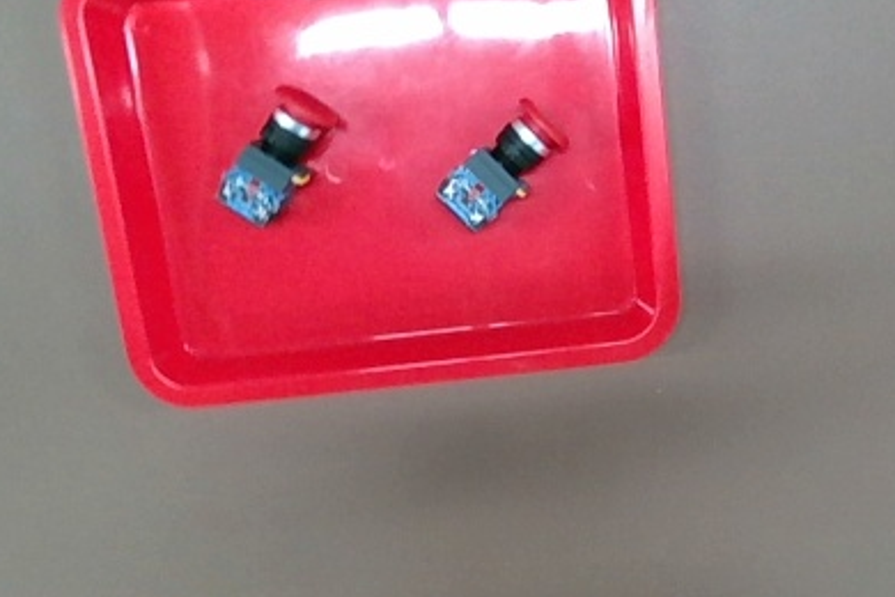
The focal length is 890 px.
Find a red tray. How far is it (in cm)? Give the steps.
Location: (418, 24)
Edge pixels: (96, 186), (664, 122)
Span in the image = sqrt((664 - 96)**2 + (186 - 122)**2) = 572 px
True span ~ 32.8 cm
Distance = focal length * true span / span in the image = 890 * 32.8 / 572 = 51.0 cm
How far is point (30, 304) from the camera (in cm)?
55.0
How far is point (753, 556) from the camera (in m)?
0.59
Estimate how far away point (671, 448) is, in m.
0.57
